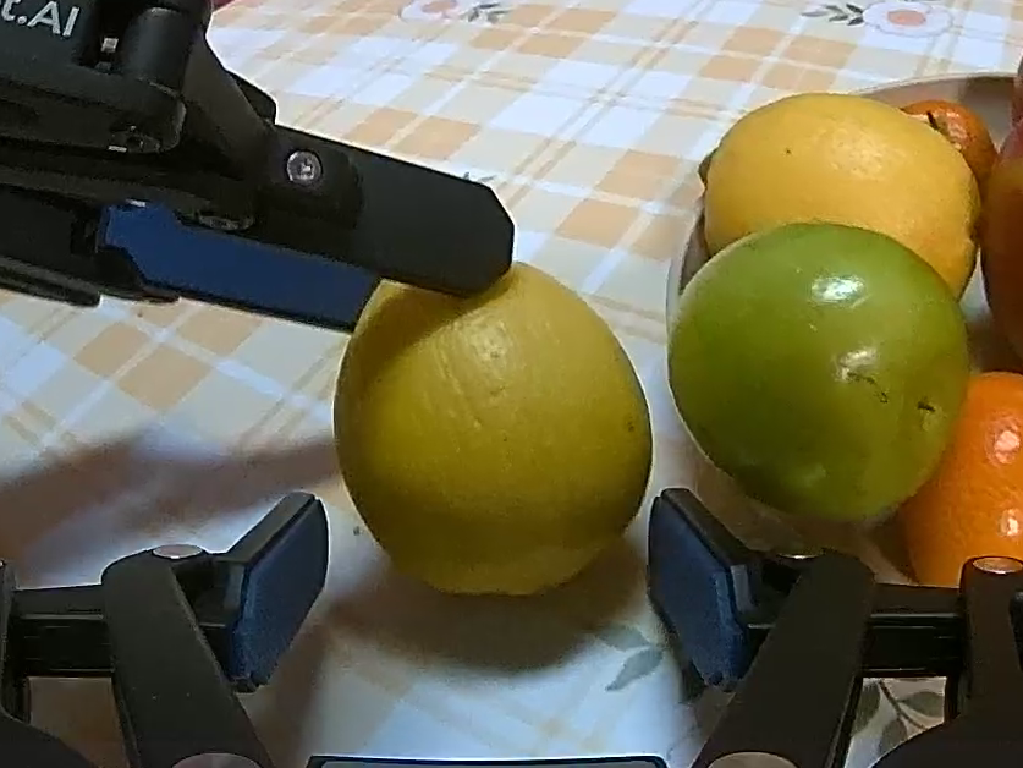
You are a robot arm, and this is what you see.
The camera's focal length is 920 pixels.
1. Which vertical edge of the picture, right or left, is nearest to the green apple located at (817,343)?
right
2. Swinging the camera to the left, is the green apple lost from view later or earlier than the middle of the current shot?
earlier
